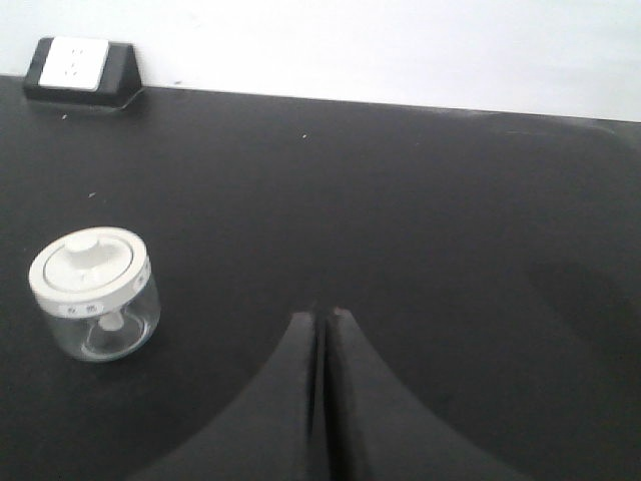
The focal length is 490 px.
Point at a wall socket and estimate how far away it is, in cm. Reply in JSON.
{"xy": [74, 64], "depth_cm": 74.4}
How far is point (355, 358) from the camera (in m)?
0.093
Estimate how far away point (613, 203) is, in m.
0.589
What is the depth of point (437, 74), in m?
0.758
